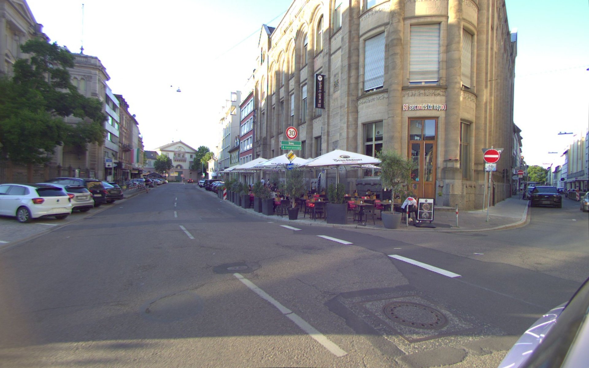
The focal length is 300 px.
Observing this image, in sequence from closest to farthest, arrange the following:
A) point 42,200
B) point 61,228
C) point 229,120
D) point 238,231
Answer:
1. point 238,231
2. point 61,228
3. point 42,200
4. point 229,120

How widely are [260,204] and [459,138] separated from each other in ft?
39.2

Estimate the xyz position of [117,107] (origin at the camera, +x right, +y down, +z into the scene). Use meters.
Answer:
(-35.30, -14.32, 62.31)

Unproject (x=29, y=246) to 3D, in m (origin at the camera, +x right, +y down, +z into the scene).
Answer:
(-6.57, 1.60, 7.67)

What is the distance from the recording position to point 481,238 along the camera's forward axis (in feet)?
29.6

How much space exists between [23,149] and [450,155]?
30.5 metres

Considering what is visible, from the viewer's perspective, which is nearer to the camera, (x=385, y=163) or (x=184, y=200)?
(x=385, y=163)

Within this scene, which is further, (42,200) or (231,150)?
(231,150)

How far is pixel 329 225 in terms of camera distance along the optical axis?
38.4ft

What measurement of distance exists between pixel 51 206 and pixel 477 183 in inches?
888

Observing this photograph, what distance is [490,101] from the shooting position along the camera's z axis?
71.2 ft

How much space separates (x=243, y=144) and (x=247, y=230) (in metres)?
47.8

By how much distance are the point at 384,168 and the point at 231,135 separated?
65.3 meters

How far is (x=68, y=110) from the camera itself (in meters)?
27.2

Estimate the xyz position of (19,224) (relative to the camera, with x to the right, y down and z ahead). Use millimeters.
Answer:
(-10092, 1580, 11347)

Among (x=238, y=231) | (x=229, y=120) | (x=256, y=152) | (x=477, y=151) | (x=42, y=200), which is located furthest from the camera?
(x=229, y=120)

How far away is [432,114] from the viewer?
18.2 m

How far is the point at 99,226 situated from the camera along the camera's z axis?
10928 millimetres

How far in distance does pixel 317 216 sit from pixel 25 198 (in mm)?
11659

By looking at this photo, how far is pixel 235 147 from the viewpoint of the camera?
6538 cm

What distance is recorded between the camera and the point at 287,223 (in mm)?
12203

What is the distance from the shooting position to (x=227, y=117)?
77328 millimetres
